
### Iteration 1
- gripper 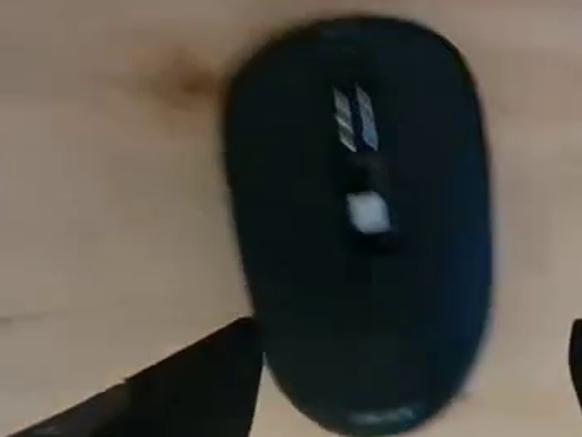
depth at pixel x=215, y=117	132 mm
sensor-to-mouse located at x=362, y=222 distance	120 mm

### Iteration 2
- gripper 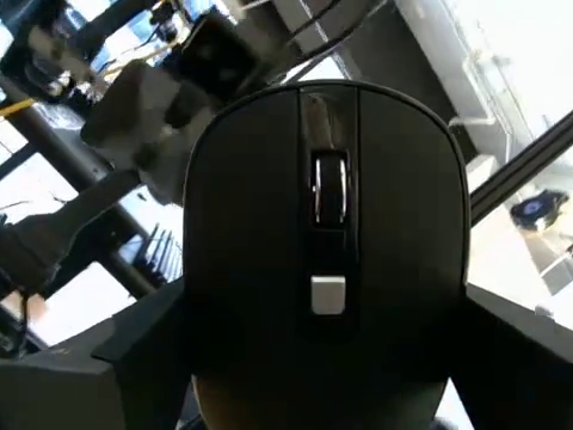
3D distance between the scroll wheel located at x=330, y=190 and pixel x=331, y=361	38 mm
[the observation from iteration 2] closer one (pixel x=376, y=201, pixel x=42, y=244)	pixel x=376, y=201
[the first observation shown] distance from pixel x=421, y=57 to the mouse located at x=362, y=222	38 mm

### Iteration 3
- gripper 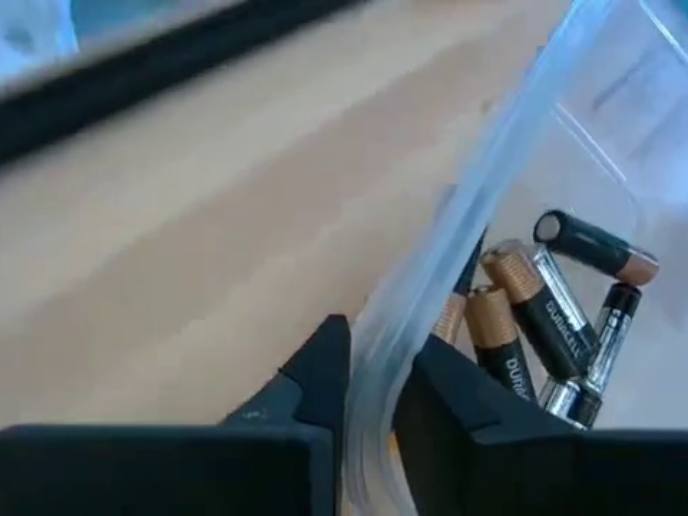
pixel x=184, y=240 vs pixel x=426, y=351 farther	pixel x=184, y=240
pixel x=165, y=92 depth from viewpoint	221 mm
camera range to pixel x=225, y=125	229 mm
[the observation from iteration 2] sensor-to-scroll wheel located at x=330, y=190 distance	83 mm

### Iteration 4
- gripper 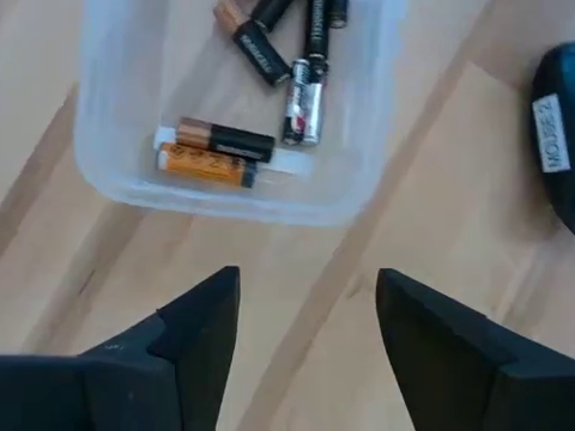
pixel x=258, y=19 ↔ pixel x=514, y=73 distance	147 mm
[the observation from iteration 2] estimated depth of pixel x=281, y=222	84 mm

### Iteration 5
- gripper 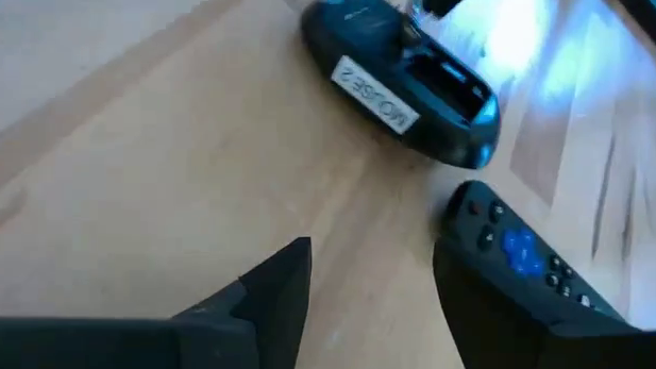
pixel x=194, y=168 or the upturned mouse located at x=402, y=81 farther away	the upturned mouse located at x=402, y=81
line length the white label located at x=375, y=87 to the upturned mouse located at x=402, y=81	12 mm

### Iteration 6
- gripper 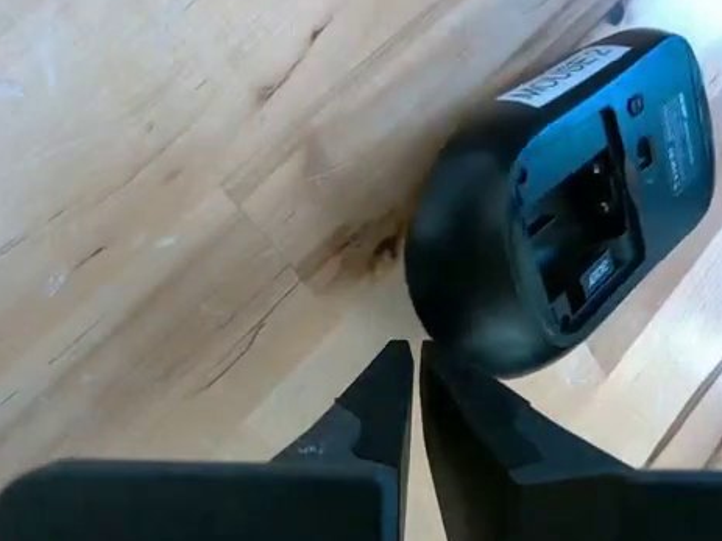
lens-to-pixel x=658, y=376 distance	189 mm
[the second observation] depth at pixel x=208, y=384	89 mm
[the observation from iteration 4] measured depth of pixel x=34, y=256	183 mm
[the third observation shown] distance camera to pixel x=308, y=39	275 mm
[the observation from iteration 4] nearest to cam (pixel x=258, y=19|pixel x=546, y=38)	pixel x=258, y=19
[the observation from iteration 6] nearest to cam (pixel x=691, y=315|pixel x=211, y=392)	pixel x=211, y=392
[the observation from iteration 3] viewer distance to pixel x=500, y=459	49 mm
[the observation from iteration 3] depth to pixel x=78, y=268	179 mm
